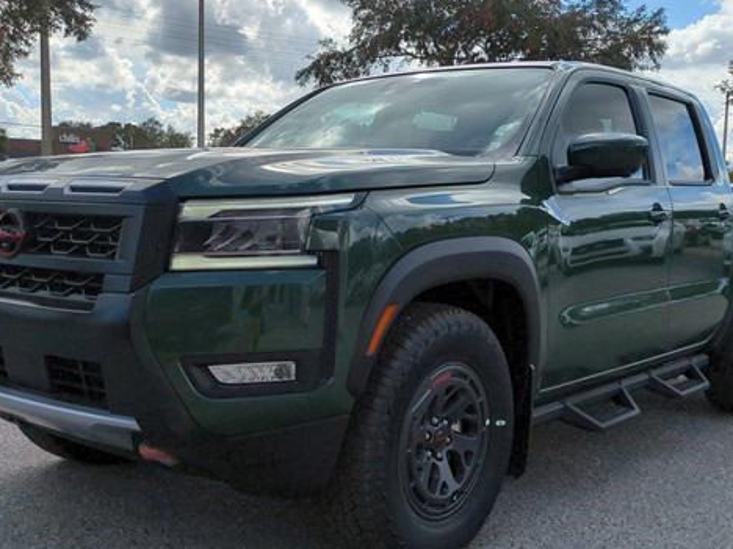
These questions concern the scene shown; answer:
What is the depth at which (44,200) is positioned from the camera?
2.70m

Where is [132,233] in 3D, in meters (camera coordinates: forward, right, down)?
(2.48, -0.66, -0.12)

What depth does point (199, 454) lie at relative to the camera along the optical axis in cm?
249

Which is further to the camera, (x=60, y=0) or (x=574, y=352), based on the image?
(x=60, y=0)

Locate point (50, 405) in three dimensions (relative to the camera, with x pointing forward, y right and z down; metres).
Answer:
(2.62, -0.95, 0.40)

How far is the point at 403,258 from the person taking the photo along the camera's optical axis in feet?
8.92

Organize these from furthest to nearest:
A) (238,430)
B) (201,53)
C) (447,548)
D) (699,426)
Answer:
(201,53), (699,426), (447,548), (238,430)

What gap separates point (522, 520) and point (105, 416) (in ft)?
5.79

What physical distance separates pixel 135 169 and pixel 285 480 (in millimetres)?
1057

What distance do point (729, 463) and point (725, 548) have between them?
117 centimetres

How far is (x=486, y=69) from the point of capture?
407 cm

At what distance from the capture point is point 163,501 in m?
3.52

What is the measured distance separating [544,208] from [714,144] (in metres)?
2.27

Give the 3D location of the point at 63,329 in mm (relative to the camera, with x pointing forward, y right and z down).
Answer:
(2531, -881, 159)

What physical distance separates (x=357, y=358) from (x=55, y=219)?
1.02m

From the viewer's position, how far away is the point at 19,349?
2.68 meters

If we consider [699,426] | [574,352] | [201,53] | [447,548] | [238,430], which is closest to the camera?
[238,430]

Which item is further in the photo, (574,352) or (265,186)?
(574,352)

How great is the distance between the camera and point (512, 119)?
3583mm

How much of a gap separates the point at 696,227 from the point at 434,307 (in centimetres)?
209

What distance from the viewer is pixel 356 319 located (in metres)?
2.55

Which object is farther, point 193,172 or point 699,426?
point 699,426

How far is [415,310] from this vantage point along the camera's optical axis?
9.44 feet
